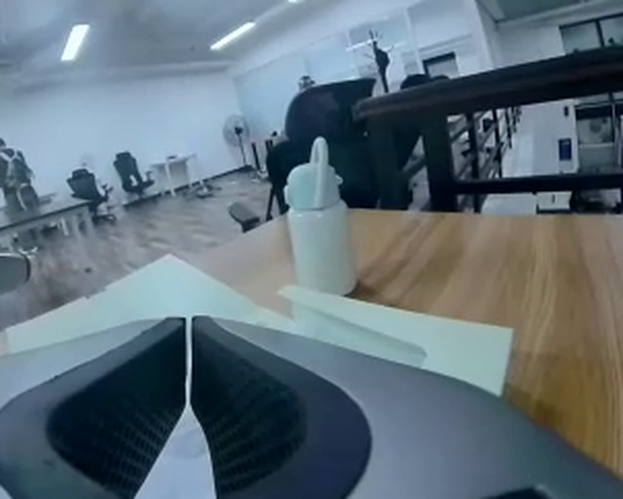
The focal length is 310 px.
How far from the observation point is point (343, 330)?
1.115 ft

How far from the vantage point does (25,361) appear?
58 mm

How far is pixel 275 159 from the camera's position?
94.4 centimetres

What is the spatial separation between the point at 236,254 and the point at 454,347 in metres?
0.46

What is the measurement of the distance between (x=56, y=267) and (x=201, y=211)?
6.541 feet

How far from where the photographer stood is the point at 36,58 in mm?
2795

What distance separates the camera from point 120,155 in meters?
4.28

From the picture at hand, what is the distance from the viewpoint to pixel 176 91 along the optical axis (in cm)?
479.2

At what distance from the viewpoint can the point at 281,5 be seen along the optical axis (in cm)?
426.8

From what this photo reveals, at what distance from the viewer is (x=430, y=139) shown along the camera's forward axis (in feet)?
2.42

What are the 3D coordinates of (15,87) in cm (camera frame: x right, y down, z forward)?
(-434.8, -226.2, 278.5)

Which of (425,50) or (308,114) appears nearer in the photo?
(308,114)

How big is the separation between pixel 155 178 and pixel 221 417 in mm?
5541

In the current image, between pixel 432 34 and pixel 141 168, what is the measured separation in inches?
205.13

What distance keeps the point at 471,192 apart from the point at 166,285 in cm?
69.0

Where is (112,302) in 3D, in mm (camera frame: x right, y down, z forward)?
(-310, 103, 445)

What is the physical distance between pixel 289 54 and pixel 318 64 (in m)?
0.59

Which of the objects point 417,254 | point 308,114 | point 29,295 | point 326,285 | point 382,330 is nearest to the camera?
point 382,330

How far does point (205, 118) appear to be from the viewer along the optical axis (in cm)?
528.8

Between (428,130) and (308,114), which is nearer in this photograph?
(428,130)

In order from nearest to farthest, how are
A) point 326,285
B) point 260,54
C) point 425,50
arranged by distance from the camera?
point 326,285, point 425,50, point 260,54

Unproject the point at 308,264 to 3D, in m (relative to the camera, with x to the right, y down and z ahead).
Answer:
(-0.004, 0.021, 0.444)
